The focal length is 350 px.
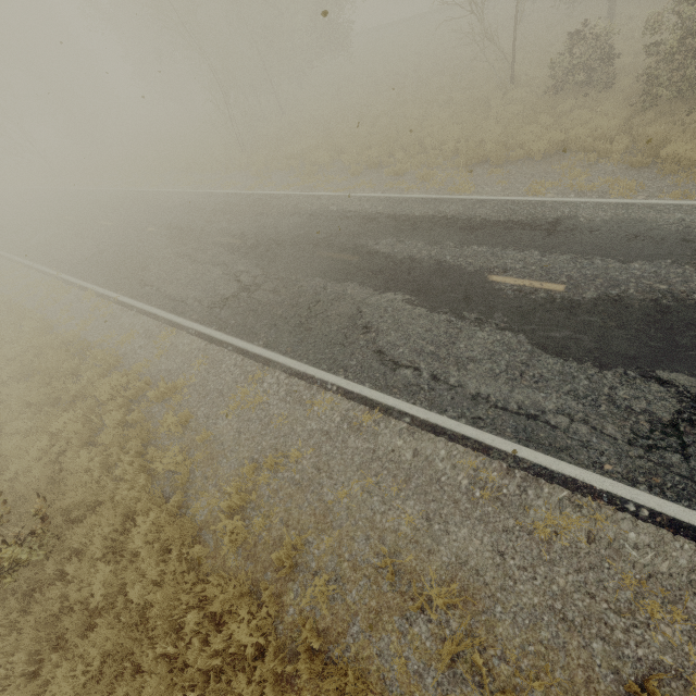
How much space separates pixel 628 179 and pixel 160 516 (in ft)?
43.6

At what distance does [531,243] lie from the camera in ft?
26.7

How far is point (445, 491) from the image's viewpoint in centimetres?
531

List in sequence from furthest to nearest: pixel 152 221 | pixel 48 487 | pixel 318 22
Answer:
pixel 318 22, pixel 152 221, pixel 48 487

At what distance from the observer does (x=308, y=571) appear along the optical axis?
5.09 metres

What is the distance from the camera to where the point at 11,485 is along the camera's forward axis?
7.45m

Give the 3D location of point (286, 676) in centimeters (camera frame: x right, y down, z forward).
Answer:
(-79, 423, 448)

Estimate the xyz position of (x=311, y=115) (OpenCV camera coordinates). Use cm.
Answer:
(-224, -1429, 2142)

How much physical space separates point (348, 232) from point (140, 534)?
8.97 metres

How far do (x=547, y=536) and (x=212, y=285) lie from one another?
10283mm

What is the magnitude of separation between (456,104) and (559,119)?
17.4ft

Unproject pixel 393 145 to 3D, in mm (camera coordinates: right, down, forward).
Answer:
(1902, -8546, 14664)

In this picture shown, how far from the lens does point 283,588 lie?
5.04m

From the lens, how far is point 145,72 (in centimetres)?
3375

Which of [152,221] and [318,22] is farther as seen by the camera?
[318,22]

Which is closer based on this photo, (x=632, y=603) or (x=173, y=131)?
(x=632, y=603)

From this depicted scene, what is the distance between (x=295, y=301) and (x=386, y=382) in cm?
371

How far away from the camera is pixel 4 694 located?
5055 mm

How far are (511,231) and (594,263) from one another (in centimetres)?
214

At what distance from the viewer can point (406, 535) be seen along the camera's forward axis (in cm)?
505

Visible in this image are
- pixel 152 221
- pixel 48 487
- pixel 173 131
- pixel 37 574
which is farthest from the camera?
pixel 173 131

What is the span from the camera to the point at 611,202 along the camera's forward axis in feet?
27.8

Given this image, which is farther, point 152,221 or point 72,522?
point 152,221
